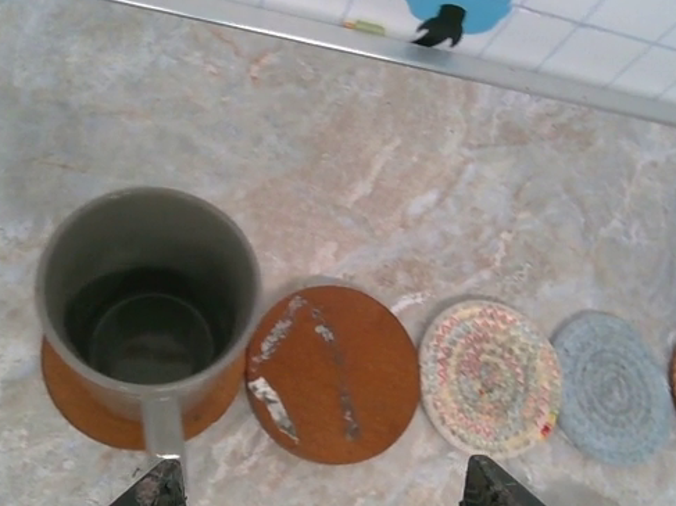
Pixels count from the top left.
If the gripper must move toward the grey mug, should it shift left or right in the camera image? Format: JSON Answer: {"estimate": "left"}
Which side edge, right or left, could the grey mug reach with the shorter sideways trip? Format: JSON Answer: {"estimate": "left"}
To move the multicoloured woven coaster at (492, 376) toward the middle of the image, do I slide it left or right? Format: JSON Answer: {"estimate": "left"}
